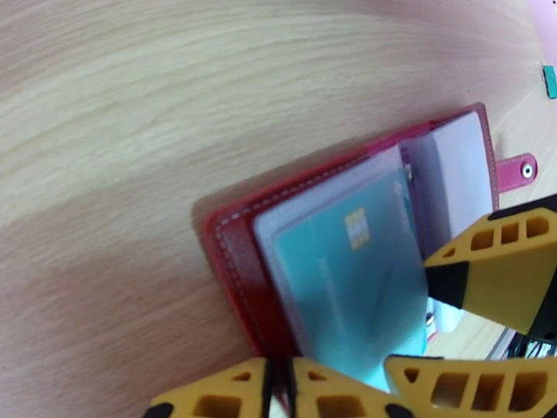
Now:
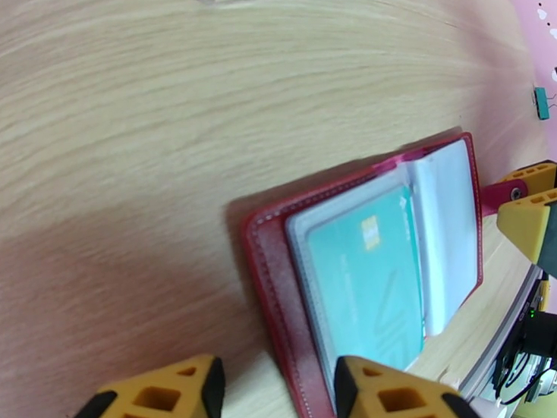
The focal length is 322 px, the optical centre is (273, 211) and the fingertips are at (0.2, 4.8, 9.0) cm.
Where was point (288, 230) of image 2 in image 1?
[255, 232]
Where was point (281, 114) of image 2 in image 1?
[256, 86]
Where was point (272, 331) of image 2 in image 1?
[249, 339]
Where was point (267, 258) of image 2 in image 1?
[236, 263]
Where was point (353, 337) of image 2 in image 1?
[340, 348]
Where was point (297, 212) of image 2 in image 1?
[266, 209]
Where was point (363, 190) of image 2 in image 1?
[349, 178]
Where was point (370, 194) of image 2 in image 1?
[362, 180]
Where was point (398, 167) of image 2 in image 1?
[398, 145]
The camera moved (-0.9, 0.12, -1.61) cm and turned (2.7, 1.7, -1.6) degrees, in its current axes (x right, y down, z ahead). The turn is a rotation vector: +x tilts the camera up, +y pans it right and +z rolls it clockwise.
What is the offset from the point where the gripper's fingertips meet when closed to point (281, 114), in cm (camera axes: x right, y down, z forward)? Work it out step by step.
Same point in image 1: (256, 86)
Lens distortion: small
Corrected for the turn = (256, 86) rotated by (-2.7, -1.7, 1.6) degrees = (250, 102)
Parallax in x = 250 − 281 = -31 px
Pixels from centre = 250 − 273 = -23 px
Depth = (focal length × move right − pixels from centre × move ahead) / parallax = (322 × (-0.9) − (-23) × (-1.61)) / (-31) = (-289.8 − 37.03) / (-31) = -326.83 / (-31) = 10.5 cm
Right of the camera = (x − centre x) × depth / focal length = (281 − 273) × 10.5 / 322 = 0.3 cm
Down from the camera = (y − centre y) × depth / focal length = (114 − 211) × 10.5 / 322 = -3.2 cm
Offset = (right, down, depth) − fingertips = (0.3, -3.2, 10.5) − (0.2, 4.8, 9.0) = (0.1, -8.0, 1.5) cm
Would the fingertips close on that exact spot? no
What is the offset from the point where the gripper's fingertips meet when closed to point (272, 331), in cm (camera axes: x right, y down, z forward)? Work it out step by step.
Same point in image 1: (249, 339)
Lens distortion: small
Corrected for the turn = (249, 339) rotated by (-2.7, -1.7, 1.6) degrees = (235, 356)
Parallax in x = 235 − 272 = -37 px
Pixels from centre = 235 − 273 = -38 px
Depth = (focal length × move right − pixels from centre × move ahead) / parallax = (322 × (-0.9) − (-38) × (-1.61)) / (-37) = (-289.8 − 61.18) / (-37) = -350.98 / (-37) = 9.5 cm
Right of the camera ≈ -0.1 cm
Down from the camera ≈ 3.7 cm
Offset = (right, down, depth) − fingertips = (-0.1, 3.7, 9.5) − (0.2, 4.8, 9.0) = (-0.3, -1.1, 0.5) cm
Would the fingertips close on that exact spot? maybe
